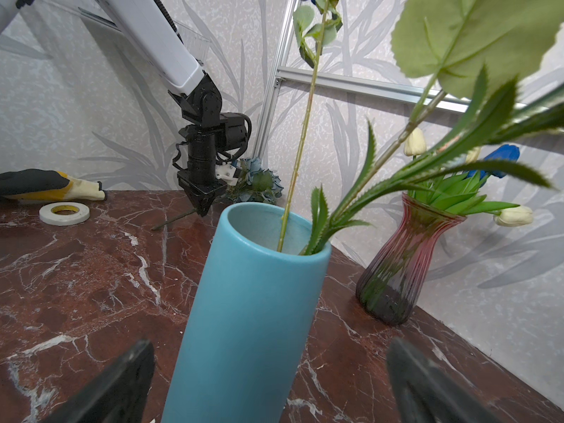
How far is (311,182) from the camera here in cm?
77.6

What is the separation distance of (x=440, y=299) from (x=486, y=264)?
4.57 inches

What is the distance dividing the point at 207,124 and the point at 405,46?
361 mm

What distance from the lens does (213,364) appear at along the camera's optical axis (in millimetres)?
133

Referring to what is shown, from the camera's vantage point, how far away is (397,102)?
1.957 ft

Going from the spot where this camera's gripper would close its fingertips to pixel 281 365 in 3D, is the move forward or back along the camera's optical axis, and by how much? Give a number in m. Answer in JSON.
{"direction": "forward", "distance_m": 0.043}

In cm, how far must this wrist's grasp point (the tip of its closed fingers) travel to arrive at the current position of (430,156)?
10.4

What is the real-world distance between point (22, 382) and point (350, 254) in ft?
2.159

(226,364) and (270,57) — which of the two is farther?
(270,57)

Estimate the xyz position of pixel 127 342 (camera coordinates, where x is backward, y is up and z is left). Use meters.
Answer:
(-0.271, -0.146, 0.184)

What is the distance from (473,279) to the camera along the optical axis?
0.515m

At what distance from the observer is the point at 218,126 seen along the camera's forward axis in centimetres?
47.2

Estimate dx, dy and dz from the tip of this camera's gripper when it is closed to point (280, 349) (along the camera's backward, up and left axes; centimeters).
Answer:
(-3.8, -2.1, -0.5)

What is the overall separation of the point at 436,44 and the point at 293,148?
69.4cm

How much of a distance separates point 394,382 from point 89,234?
0.504 meters

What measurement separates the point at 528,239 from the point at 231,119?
1.962 ft

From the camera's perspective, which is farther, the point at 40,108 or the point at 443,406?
the point at 40,108

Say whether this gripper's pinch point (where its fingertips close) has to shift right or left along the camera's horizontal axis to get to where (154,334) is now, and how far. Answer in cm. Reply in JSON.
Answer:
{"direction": "left", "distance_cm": 15.5}

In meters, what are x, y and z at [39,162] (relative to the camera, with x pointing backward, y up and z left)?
(-0.519, 0.107, 0.565)

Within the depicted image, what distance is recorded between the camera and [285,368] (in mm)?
140

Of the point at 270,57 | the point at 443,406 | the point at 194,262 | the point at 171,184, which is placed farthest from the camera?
the point at 270,57

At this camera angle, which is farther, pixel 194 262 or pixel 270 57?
pixel 270 57

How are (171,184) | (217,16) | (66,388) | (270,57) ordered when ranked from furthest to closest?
(270,57)
(171,184)
(217,16)
(66,388)

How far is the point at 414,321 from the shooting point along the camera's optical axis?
488mm

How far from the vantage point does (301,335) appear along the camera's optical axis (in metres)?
0.139

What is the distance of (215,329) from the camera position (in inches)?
5.13

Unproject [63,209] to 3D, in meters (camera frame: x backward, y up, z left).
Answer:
(-0.436, 0.004, 0.425)
